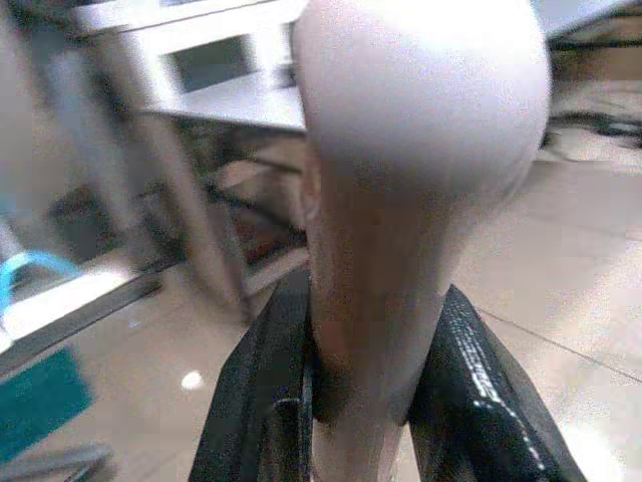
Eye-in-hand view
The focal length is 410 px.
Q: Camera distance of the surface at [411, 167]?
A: ~2.6 inches.
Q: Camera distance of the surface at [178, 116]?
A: ~28.5 inches.
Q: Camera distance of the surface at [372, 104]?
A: ~2.6 inches.
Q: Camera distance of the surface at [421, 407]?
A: ~2.7 inches.
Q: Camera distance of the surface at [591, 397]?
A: ~33.2 inches.
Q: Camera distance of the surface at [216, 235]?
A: ~41.2 inches.
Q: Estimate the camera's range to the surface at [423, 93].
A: ~2.5 inches.
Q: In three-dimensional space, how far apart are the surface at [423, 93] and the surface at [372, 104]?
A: ~0.3 inches.
